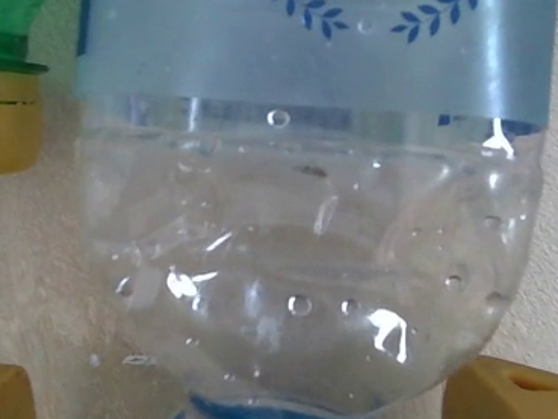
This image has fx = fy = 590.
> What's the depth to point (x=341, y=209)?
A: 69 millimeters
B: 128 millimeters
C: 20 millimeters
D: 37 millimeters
A: 69 millimeters
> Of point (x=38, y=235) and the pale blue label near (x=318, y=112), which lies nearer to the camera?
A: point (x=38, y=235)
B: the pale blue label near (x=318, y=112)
B: the pale blue label near (x=318, y=112)
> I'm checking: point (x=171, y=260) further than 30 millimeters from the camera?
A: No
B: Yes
B: Yes
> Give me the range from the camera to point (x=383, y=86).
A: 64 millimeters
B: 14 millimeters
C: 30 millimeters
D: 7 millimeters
A: 64 millimeters
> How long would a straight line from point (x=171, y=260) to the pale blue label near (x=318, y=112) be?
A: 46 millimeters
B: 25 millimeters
B: 25 millimeters
